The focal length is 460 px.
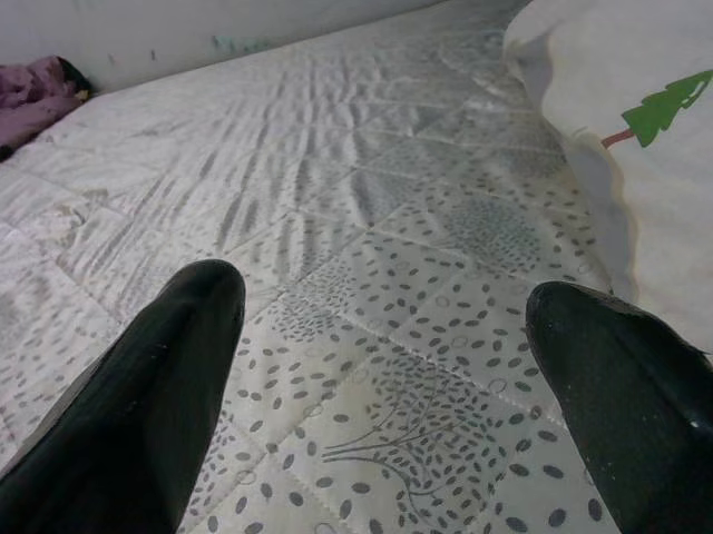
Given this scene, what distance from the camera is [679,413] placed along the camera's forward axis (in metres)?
0.060

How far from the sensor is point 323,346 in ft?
1.000

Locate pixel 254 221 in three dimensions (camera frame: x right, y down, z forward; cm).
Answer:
(-10.8, -4.6, 47.2)

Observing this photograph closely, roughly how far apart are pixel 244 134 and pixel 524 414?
2.060 ft

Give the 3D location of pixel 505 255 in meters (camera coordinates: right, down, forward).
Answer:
(0.111, -0.008, 0.342)

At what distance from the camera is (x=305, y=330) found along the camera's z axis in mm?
321

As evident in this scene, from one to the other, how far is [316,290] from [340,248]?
0.186 ft

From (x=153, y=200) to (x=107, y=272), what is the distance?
15.7 cm

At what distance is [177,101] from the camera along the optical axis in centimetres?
102.1

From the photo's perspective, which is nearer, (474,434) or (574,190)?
(474,434)

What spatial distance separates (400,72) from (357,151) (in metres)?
0.324

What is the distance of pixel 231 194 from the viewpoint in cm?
54.5

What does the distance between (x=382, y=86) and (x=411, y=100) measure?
111 mm

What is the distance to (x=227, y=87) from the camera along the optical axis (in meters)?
1.017

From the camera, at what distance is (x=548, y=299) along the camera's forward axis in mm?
94

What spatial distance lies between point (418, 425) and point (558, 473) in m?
0.070

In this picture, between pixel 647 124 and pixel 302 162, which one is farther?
pixel 302 162

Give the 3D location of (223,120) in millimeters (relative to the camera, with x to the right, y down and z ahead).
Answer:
(-240, -259, 809)

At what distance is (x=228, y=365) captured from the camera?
0.096m

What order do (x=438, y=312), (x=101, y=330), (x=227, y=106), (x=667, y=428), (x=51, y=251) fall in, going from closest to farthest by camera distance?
(x=667, y=428) → (x=438, y=312) → (x=101, y=330) → (x=51, y=251) → (x=227, y=106)

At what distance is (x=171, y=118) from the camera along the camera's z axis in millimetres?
913

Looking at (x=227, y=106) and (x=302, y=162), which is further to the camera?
(x=227, y=106)

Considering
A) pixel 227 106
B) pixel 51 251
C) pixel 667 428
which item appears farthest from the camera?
pixel 227 106
